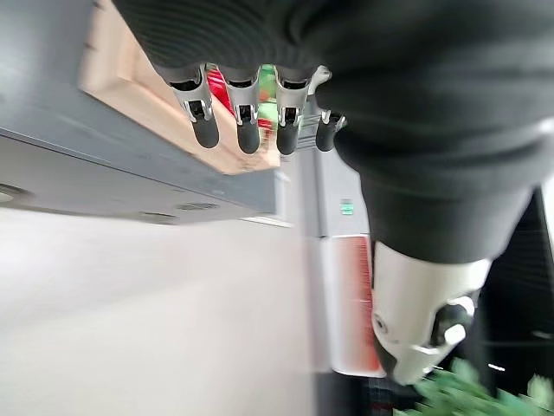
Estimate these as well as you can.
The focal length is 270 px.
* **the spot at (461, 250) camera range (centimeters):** 6
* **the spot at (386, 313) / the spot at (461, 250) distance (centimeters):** 3
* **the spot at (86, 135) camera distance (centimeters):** 26
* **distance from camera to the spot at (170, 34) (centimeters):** 7
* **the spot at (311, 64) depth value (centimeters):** 7
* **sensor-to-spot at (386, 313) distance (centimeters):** 8
